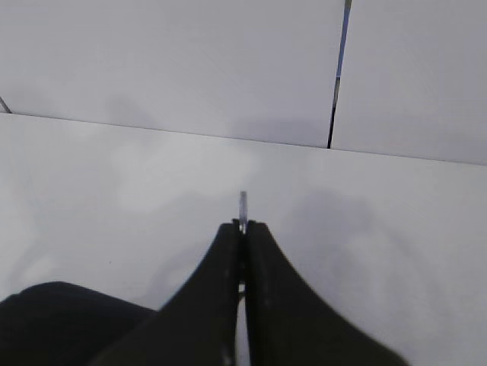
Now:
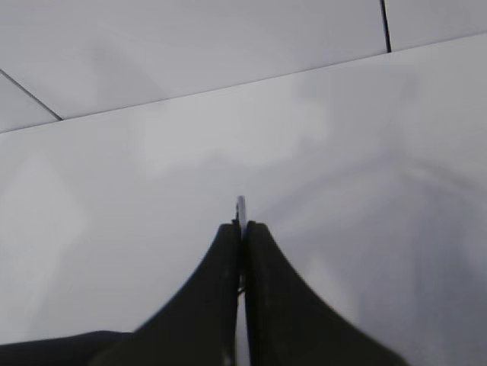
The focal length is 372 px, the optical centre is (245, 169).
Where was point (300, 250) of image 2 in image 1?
hidden
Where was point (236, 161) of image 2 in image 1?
[183, 204]
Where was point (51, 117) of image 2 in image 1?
[1, 107]
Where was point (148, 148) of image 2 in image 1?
[100, 168]
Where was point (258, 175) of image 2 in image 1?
[201, 222]
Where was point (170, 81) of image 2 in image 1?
[139, 113]
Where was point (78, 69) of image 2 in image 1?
[51, 76]
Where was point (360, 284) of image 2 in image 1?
hidden
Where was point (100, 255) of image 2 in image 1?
[26, 263]
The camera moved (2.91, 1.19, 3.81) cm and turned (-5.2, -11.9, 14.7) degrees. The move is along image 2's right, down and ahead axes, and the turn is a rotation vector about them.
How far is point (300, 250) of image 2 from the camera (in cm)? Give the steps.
Match in image 1: hidden, so can't triangulate
Depth ≈ 25.0 cm
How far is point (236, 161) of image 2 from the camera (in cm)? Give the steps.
Match in image 1: (183, 204)
Lens distortion: small
Without the rotation = (183, 204) rotated by (5.2, 11.9, -14.7) degrees = (267, 175)
Shift in x = 267 - 236 = 31 px
Pixels from centre = 267 - 245 = 22 px
Depth = (focal length × move right - pixels from centre × move ahead) / shift = (372 × 2.91 - 22 × 3.81) / 31 = (1082.52 - 83.82) / 31 = 998.7 / 31 = 32.2 cm
